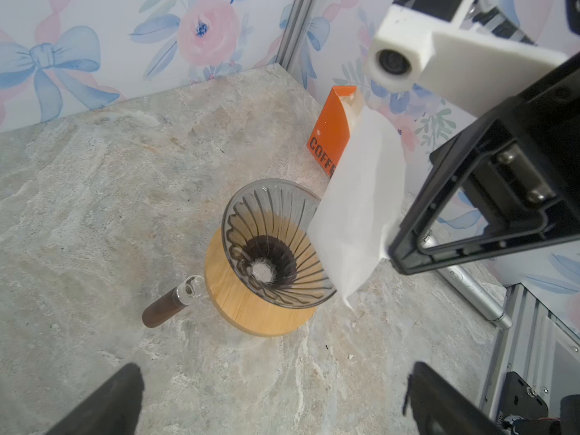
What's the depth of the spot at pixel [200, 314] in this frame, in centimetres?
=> 33.7 cm
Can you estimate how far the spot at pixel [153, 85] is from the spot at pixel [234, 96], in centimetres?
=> 15.4 cm
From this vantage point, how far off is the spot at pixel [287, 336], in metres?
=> 0.365 m
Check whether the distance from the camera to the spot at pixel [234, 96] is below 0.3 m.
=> no
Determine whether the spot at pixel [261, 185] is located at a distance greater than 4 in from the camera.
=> yes
